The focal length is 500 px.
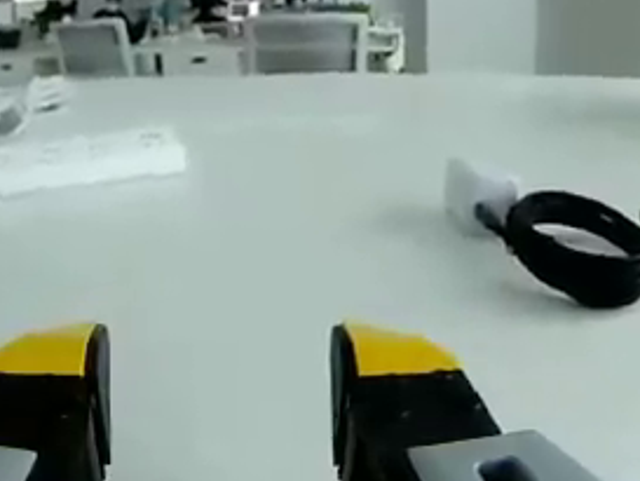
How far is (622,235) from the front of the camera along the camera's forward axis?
0.260 m

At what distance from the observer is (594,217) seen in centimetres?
27.7

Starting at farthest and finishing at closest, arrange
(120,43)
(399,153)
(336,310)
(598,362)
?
1. (120,43)
2. (399,153)
3. (336,310)
4. (598,362)

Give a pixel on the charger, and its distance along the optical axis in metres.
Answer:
[479, 191], 0.292 metres

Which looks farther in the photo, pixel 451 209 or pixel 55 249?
pixel 451 209

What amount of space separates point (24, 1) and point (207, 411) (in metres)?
5.366

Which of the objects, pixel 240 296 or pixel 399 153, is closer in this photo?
pixel 240 296

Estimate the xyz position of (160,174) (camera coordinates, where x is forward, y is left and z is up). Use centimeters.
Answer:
(40.2, 13.4, 5.4)

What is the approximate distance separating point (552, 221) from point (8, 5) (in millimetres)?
5334

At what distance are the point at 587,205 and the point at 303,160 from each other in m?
0.261

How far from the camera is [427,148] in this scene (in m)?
0.492

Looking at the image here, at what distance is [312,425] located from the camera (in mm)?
159

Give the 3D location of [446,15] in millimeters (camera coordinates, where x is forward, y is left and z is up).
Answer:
(2694, -805, 1285)

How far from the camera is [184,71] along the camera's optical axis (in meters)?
2.363

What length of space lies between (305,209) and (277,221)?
0.027m

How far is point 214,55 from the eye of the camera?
231.8 centimetres

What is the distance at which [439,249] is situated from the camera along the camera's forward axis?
29.3 cm

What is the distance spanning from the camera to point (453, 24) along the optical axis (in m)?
2.714
